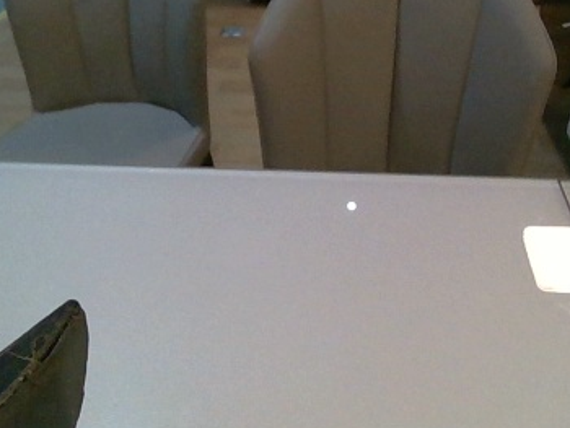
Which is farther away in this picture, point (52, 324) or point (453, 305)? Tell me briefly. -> Seen from the camera, of point (52, 324) and point (453, 305) the further one is point (453, 305).
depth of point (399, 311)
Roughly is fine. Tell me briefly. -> From the lens, point (399, 311) is about 61 centimeters away.
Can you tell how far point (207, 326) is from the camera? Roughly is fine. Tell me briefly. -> Looking through the camera, point (207, 326) is about 60 centimeters away.
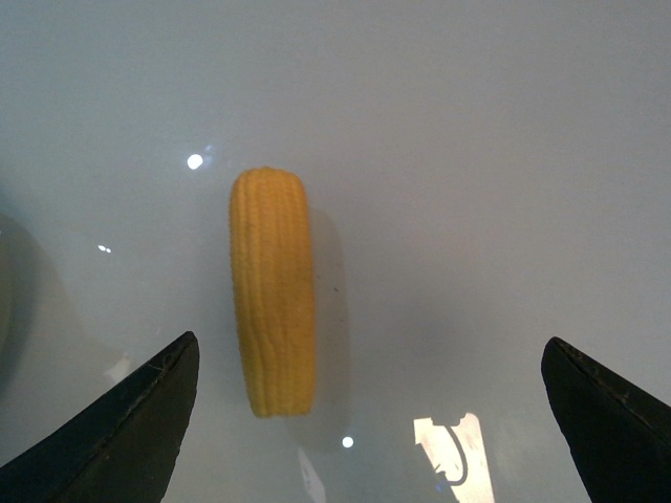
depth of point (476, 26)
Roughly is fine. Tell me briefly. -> From the lens, point (476, 26) is about 30 centimeters away.
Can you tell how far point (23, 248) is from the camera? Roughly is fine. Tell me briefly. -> Looking through the camera, point (23, 248) is about 28 centimeters away.
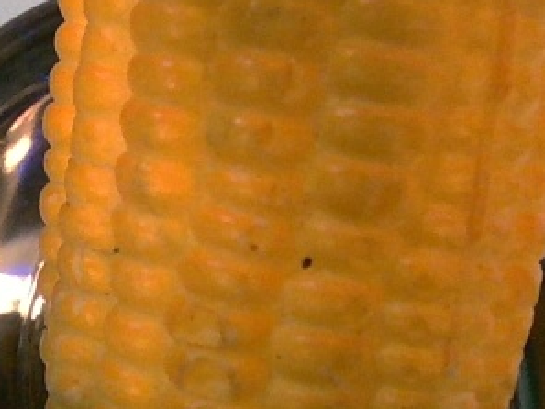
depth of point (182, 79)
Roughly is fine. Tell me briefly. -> From the lens, point (182, 79) is about 6 centimeters away.
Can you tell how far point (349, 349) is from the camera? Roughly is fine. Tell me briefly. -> Looking through the camera, point (349, 349) is about 6 centimeters away.
